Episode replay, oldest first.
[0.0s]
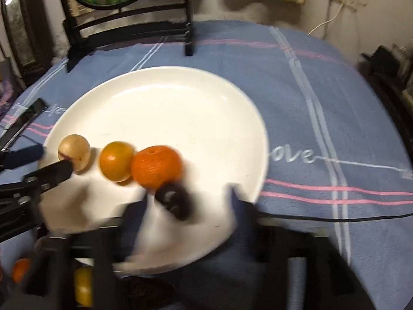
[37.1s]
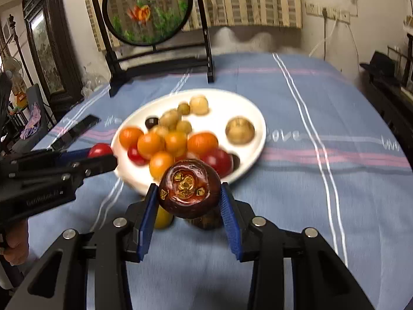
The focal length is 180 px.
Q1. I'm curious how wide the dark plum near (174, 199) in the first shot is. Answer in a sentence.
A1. The width across the dark plum near (174, 199) in the first shot works out to 0.8 inches.

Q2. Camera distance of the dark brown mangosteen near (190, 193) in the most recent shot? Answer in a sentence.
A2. In camera coordinates, the dark brown mangosteen near (190, 193) in the most recent shot has a depth of 4.2 inches.

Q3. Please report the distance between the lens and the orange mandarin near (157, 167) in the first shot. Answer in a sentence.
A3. From the lens, the orange mandarin near (157, 167) in the first shot is about 5.4 inches away.

